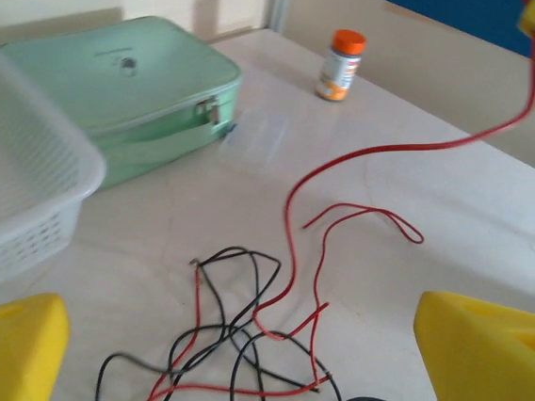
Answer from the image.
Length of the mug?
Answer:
No mug in view
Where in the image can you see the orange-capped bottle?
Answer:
<342, 64>
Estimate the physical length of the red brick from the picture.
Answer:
Red brick not visible
